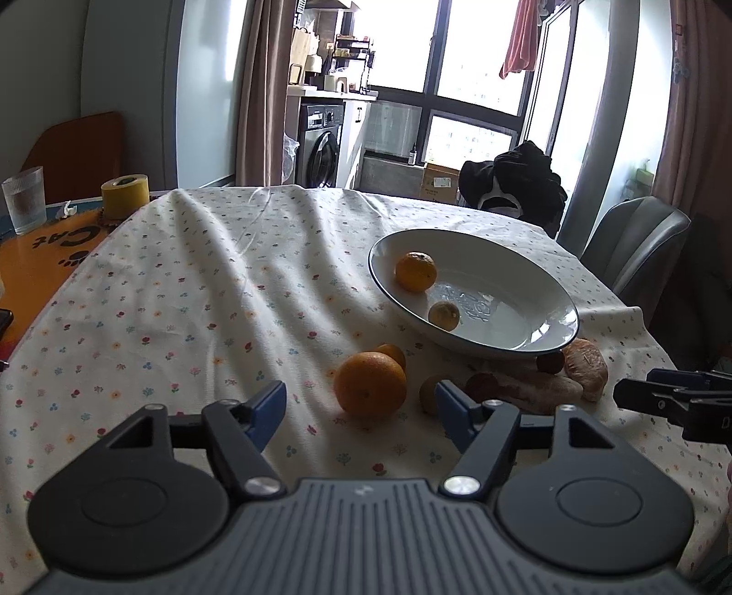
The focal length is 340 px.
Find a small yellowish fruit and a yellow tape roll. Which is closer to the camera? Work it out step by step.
Small yellowish fruit: at (444, 315), depth ≈ 26.6 cm
Yellow tape roll: at (125, 195), depth ≈ 39.6 cm
Comparison: 26.6 < 39.6
Answer: small yellowish fruit
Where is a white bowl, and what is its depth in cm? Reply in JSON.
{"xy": [540, 292], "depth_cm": 32.8}
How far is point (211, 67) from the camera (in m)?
0.805
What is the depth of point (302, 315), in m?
0.280
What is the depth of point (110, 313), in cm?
23.9
